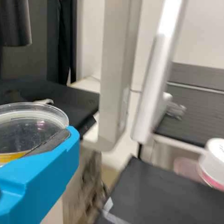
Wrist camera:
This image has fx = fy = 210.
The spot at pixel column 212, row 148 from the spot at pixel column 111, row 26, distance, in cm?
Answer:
15.7 centimeters or so.
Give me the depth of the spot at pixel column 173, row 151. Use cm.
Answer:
I'd say 29.1 centimeters.
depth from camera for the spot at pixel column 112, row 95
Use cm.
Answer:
It's 22.5 centimeters away.
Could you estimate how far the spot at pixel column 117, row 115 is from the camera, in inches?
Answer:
9.2 inches.
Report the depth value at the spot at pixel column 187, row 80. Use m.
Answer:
It's about 0.568 meters away.
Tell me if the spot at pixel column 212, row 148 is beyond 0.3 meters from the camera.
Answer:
No.
